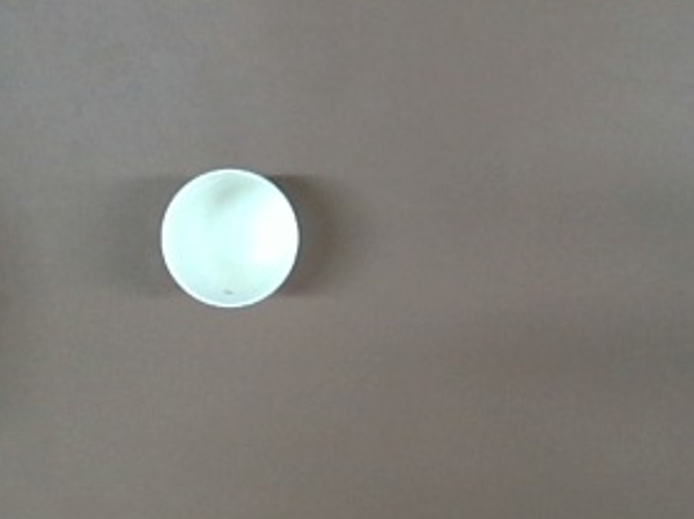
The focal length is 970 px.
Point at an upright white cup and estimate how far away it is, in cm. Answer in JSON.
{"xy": [228, 240], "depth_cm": 54.6}
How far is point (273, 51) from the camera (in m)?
0.614
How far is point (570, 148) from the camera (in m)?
0.622
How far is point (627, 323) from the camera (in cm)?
63.2
